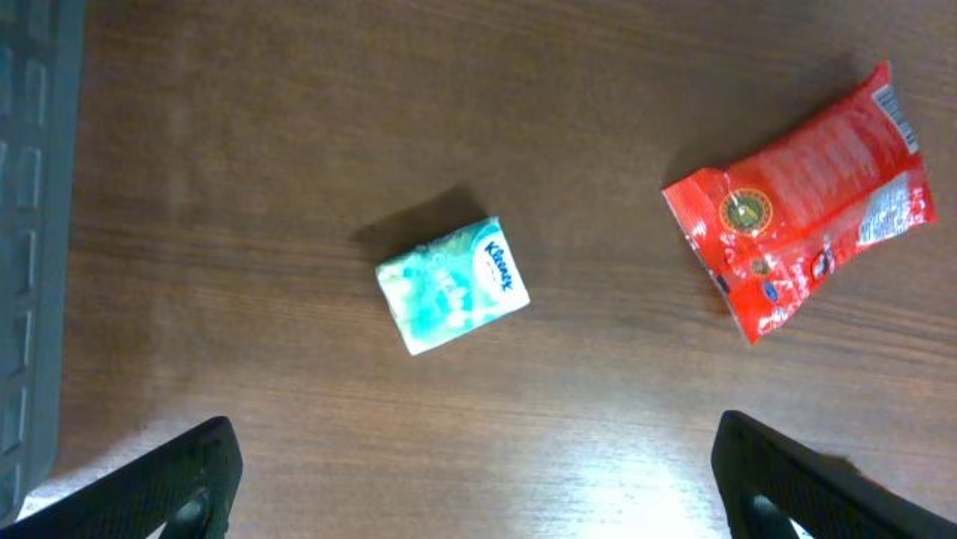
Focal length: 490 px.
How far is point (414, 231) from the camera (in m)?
0.289
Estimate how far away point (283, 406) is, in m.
0.287
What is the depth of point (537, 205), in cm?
29.9
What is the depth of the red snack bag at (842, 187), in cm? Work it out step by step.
Real span ≈ 14.6 cm
Opposite edges: (707, 267), (917, 144)
Span in the image = √((917 − 707)² + (267 − 144)²) = 243 px
Distance = focal length × real span ÷ span in the image = 490 × 14.6 ÷ 243 = 29.4 cm
